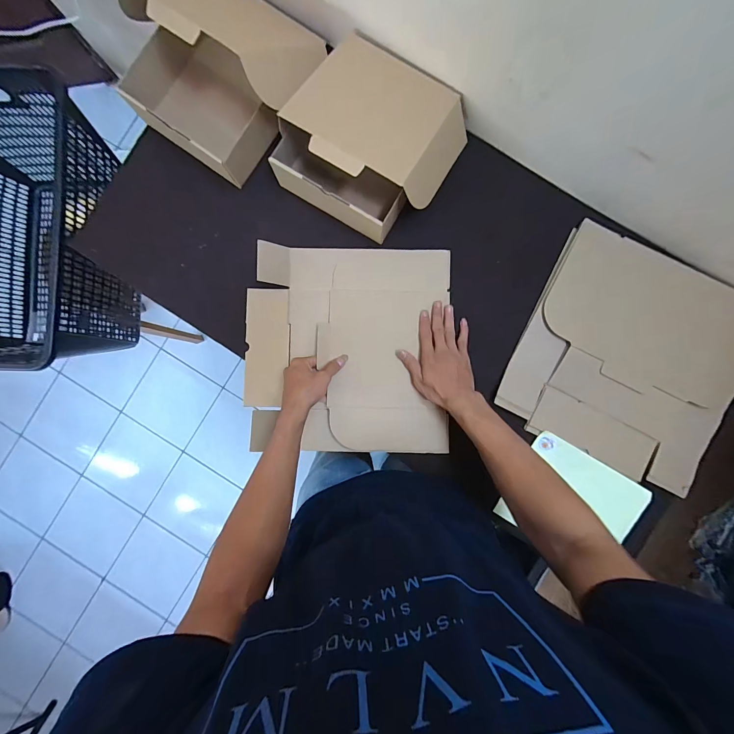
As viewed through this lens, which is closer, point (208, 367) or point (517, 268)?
point (517, 268)

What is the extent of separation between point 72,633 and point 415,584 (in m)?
1.934

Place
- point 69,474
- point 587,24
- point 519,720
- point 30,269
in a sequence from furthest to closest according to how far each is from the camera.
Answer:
point 69,474, point 30,269, point 587,24, point 519,720

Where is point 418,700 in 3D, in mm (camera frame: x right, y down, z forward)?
(26, 165, 164)

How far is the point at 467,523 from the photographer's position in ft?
1.298

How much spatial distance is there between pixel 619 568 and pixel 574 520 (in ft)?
0.172

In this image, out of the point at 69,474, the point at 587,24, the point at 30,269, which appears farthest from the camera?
the point at 69,474

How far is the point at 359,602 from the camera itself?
0.755 ft

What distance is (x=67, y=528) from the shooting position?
1406mm

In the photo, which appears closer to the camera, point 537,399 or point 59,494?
point 537,399

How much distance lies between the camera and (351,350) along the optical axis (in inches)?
22.54

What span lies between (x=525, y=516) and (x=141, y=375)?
150.3 centimetres

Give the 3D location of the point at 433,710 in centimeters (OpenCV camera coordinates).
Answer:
(3.3, 16.7, 16.1)

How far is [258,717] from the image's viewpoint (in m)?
0.162

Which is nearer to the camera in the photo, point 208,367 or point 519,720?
point 519,720

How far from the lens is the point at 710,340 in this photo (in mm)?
533

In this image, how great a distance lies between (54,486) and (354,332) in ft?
5.335

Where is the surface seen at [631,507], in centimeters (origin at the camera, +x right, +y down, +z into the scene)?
(43.5, 23.2, 54.7)

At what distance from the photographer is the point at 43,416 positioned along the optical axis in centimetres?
138.3

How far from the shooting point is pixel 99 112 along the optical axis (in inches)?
43.55

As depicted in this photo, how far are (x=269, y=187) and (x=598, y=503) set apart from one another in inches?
30.31

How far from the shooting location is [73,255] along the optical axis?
25.08 inches

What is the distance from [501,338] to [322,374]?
1.014ft
